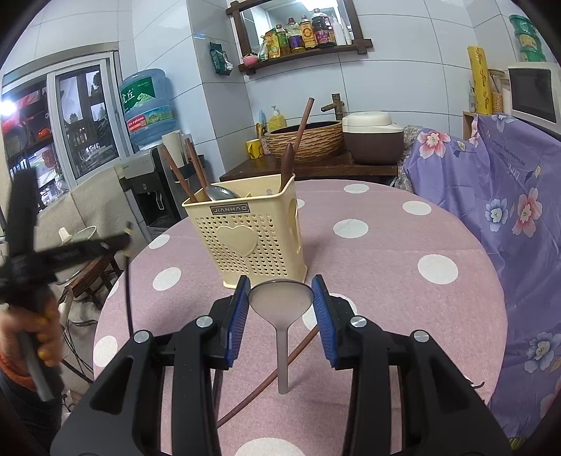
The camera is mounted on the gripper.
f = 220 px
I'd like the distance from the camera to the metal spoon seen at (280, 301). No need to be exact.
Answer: 0.12 metres.
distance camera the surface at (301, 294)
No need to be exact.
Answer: 0.12 metres.
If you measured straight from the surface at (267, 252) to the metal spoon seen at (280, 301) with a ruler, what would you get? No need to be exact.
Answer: 0.15 metres.
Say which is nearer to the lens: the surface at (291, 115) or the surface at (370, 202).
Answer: The surface at (370, 202).
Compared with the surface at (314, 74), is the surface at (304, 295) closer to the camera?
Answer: Yes.
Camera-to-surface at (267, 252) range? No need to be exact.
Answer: 0.27 metres.
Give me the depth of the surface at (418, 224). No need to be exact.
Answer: 0.37 metres.
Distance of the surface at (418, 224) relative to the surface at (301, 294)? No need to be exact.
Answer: 0.36 metres.
